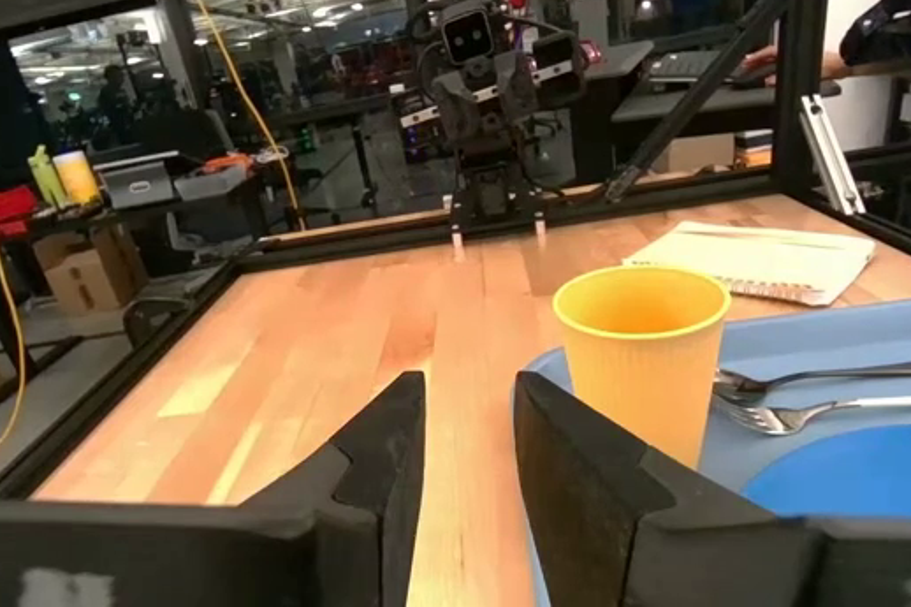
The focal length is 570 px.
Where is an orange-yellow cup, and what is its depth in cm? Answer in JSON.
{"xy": [642, 314], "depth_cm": 32.4}
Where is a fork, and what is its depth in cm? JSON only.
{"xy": [774, 421], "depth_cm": 35.4}
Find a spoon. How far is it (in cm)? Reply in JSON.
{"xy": [744, 389], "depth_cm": 38.2}
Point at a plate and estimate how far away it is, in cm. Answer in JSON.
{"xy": [885, 472], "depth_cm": 28.5}
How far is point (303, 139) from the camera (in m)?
3.530
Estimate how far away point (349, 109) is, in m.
3.465
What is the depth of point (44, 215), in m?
2.324
